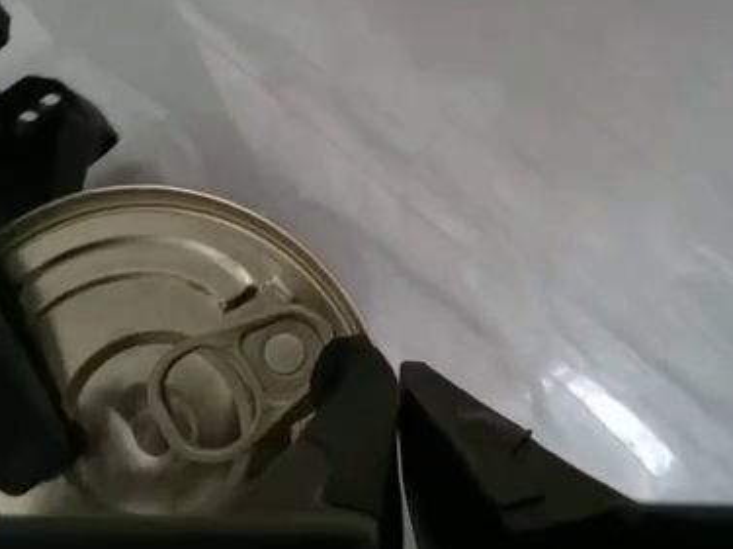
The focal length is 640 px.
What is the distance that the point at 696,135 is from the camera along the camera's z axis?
0.151m

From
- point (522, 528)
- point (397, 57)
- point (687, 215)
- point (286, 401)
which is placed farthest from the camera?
point (397, 57)

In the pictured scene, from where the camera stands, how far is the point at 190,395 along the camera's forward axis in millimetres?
118

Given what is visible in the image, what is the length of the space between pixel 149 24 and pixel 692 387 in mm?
206

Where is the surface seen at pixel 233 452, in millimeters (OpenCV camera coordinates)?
(-25, 33, 116)

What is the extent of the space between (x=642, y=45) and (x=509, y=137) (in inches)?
1.69

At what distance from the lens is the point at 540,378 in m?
0.135

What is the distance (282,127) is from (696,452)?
13.2 cm

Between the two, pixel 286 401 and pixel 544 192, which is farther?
pixel 544 192

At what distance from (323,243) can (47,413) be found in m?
0.078

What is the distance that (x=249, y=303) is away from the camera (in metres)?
0.121

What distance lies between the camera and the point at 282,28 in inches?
8.02

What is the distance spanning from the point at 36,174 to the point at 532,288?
0.372 ft

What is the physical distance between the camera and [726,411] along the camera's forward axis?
0.405 ft

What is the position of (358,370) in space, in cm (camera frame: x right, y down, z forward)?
(-0.1, 1.5, 9.9)

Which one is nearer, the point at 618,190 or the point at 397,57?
the point at 618,190

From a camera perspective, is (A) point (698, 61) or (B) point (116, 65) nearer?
(A) point (698, 61)

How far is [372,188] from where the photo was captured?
0.546ft

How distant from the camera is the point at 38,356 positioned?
115 millimetres

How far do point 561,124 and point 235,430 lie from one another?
0.110 metres

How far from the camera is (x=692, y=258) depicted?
0.138 metres

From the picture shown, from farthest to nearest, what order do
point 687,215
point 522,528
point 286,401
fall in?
point 687,215 > point 286,401 > point 522,528

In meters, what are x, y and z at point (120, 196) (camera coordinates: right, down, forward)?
(-0.049, -0.015, 0.121)
